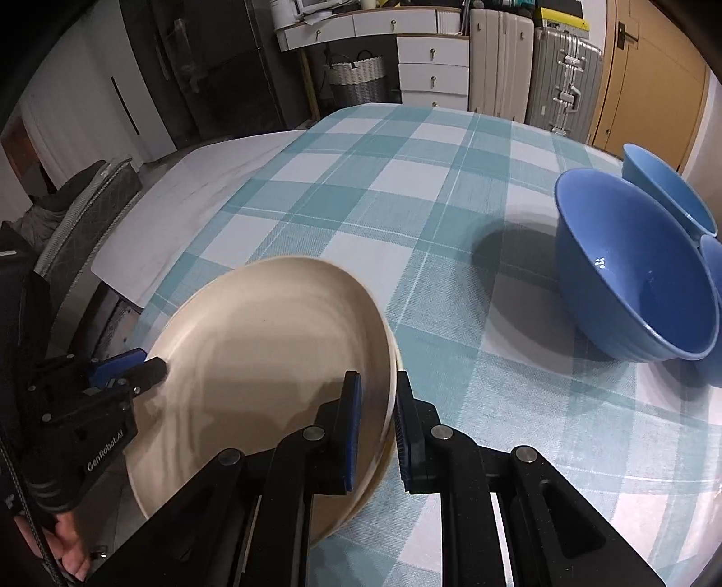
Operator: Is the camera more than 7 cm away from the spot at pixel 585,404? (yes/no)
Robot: yes
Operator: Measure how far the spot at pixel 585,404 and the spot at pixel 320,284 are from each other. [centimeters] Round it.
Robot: around 20 cm
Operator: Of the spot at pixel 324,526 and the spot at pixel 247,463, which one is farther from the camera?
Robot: the spot at pixel 324,526
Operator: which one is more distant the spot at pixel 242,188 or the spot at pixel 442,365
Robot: the spot at pixel 242,188
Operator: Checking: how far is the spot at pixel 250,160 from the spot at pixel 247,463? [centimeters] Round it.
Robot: around 70 cm
